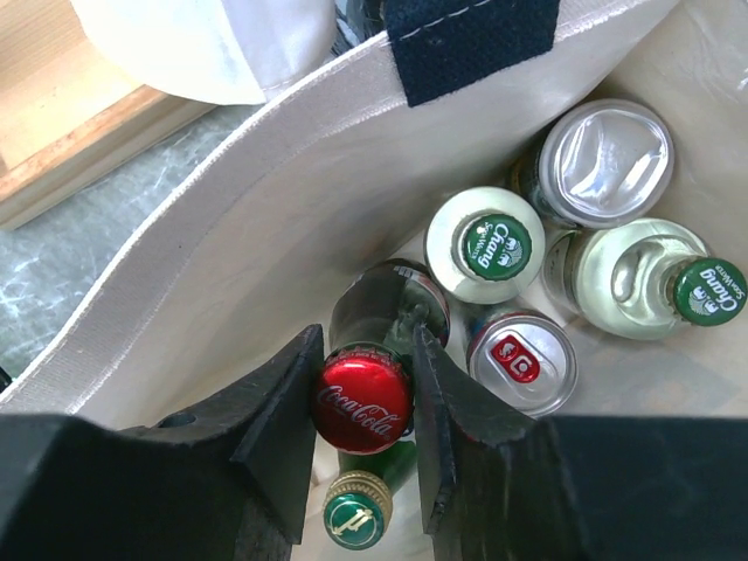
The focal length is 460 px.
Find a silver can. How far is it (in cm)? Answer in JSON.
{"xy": [598, 172], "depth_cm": 19.3}
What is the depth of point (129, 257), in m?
0.110
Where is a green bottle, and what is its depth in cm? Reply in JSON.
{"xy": [357, 508], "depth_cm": 18.2}
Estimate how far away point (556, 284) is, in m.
0.285
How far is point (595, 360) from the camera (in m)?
0.284
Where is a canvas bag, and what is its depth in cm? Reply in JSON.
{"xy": [339, 170], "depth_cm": 15.4}
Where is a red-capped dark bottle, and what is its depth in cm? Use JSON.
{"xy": [362, 402], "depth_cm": 11.2}
